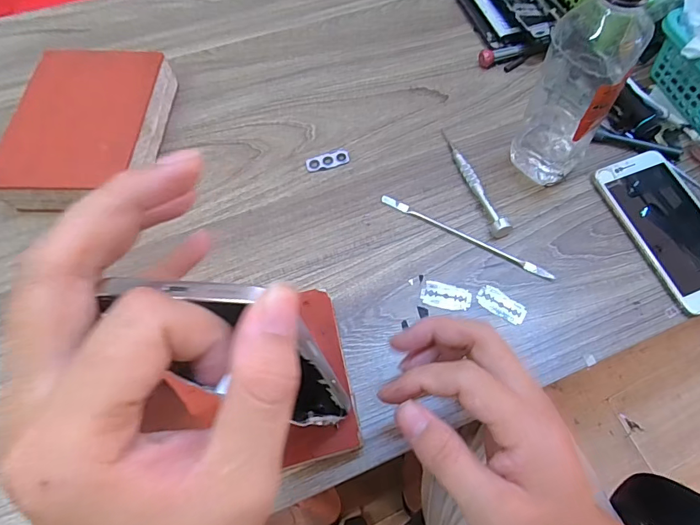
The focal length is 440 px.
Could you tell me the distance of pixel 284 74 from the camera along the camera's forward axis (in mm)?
488

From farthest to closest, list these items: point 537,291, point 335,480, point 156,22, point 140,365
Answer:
1. point 156,22
2. point 537,291
3. point 335,480
4. point 140,365

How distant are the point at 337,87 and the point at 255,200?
15.8 centimetres

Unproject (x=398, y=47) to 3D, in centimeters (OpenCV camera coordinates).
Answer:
(5.7, -24.6, 49.4)

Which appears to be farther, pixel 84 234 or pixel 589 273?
pixel 589 273

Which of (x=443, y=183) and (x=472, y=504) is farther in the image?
(x=443, y=183)

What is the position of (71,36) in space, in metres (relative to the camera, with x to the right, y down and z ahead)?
(-0.307, -0.255, 0.533)

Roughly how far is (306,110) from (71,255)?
35.3 centimetres

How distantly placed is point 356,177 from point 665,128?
12.77 inches

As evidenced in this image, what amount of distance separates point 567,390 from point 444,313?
815 millimetres

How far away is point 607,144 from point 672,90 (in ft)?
0.33

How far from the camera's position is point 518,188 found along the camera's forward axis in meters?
0.41

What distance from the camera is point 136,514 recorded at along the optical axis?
14.3 centimetres

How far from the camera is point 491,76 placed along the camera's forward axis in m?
0.47

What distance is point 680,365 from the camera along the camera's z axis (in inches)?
40.33

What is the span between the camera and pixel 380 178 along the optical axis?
16.72 inches

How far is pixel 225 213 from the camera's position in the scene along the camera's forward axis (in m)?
0.42

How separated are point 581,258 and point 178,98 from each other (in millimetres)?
429

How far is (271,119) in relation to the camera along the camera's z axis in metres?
0.46

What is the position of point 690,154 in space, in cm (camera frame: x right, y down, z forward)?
(34.5, -11.0, 40.4)

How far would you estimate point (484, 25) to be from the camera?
49.0cm

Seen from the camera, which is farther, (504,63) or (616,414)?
(616,414)

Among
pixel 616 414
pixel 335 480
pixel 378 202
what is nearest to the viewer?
pixel 335 480
